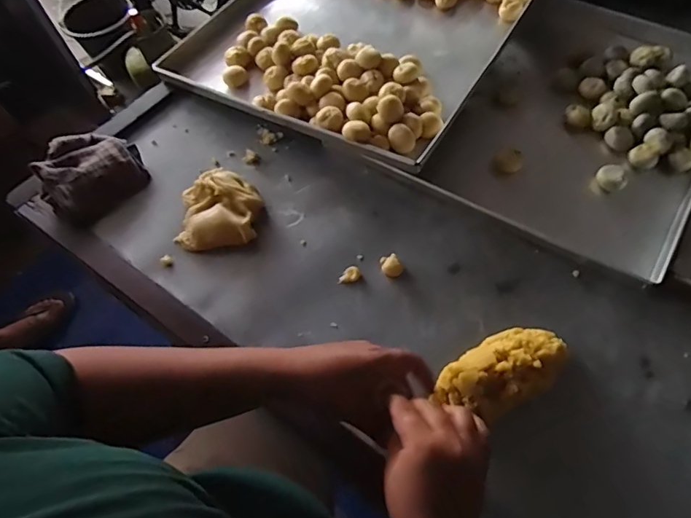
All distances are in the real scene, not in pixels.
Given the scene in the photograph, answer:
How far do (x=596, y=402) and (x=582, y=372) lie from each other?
1.39 inches

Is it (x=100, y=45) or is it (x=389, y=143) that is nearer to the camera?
(x=389, y=143)

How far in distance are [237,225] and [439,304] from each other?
0.288 m

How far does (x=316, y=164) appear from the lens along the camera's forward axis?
72.8cm

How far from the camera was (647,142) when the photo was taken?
2.183ft

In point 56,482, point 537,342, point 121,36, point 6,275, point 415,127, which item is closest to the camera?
point 56,482

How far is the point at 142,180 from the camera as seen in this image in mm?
727

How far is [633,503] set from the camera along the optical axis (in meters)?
0.452

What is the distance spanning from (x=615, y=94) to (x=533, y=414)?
0.528 m

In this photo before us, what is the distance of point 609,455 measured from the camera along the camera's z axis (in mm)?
481

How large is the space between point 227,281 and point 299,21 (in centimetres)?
52.9

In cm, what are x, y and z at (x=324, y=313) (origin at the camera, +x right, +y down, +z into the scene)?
(-2.5, 6.9, 59.7)

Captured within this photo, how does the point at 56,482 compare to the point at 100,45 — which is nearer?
the point at 56,482

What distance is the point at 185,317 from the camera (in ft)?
1.986

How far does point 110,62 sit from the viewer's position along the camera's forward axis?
1894 mm

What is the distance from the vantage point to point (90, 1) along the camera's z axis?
2.063 metres

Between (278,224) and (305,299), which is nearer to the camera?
(305,299)

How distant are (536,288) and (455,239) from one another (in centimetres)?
12.3

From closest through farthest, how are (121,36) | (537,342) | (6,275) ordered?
(537,342) < (6,275) < (121,36)

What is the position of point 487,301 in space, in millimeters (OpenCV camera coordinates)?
(180, 54, 591)

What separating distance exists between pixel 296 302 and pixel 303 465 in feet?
0.631

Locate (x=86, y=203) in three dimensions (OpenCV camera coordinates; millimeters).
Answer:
(-367, -78, 692)

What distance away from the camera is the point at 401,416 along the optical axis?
410mm
